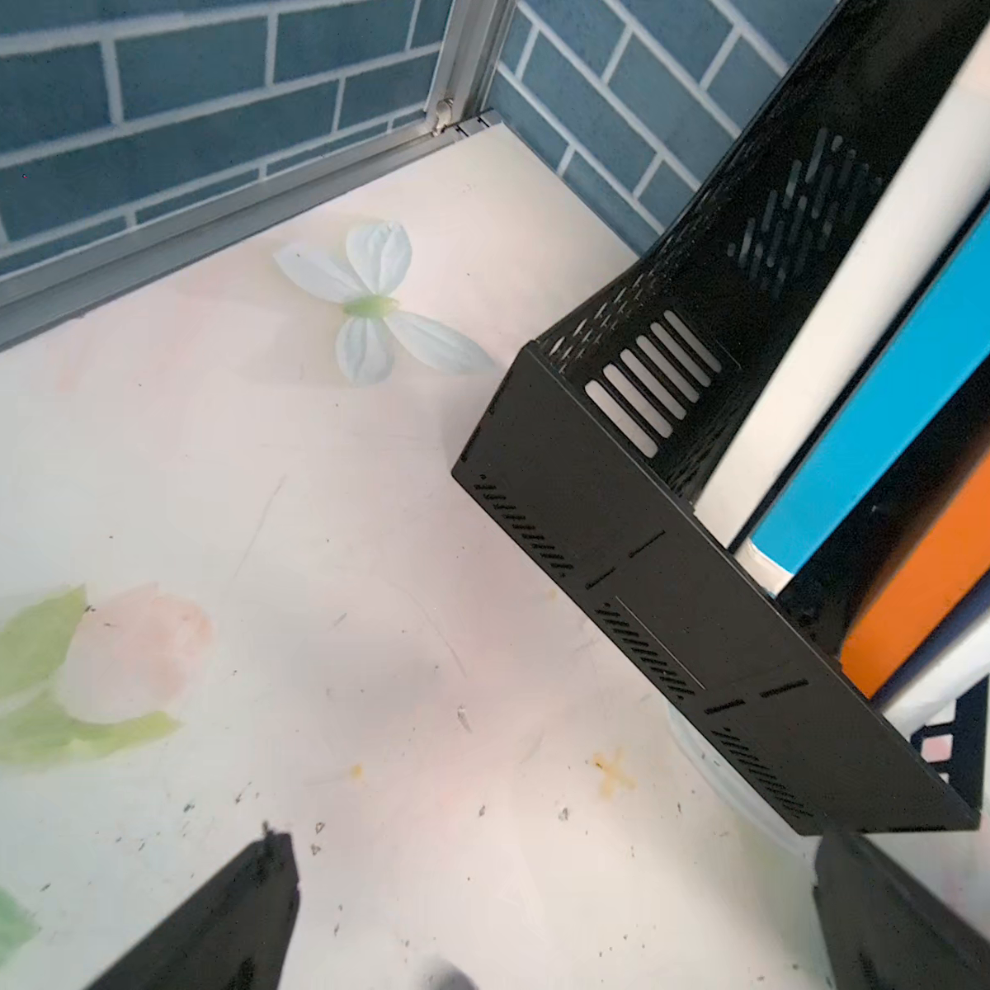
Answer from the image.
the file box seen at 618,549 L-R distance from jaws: 1.1 in right
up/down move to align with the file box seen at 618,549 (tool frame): 1.2 in down
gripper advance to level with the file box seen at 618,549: 6.0 in
